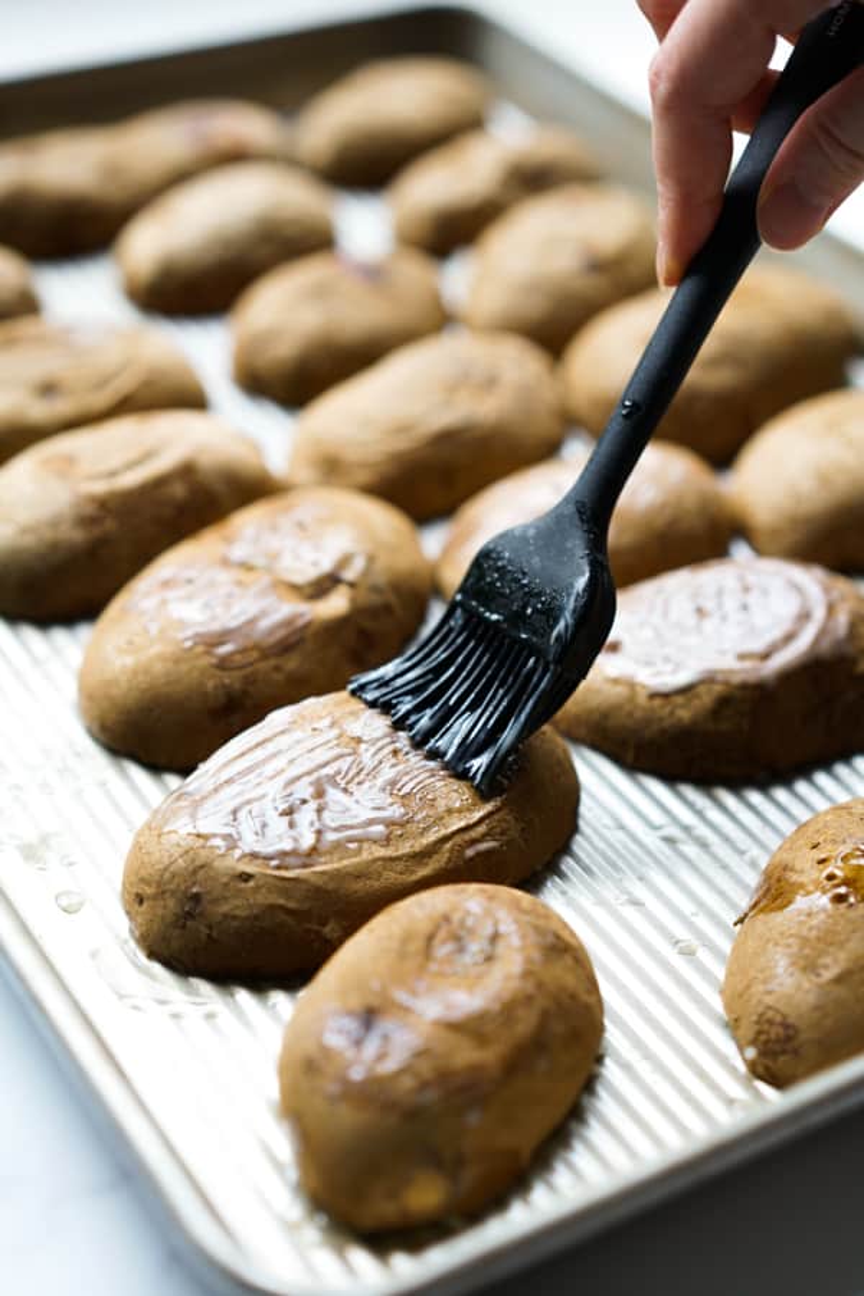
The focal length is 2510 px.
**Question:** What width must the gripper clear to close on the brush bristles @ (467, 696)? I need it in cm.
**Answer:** ~4.6 cm.

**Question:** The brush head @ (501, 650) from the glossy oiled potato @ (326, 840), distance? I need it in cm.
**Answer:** ~5.7 cm.

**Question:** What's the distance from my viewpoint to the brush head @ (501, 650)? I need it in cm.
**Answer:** ~54.1 cm.

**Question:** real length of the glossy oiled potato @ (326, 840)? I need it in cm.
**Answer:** ~9.8 cm.

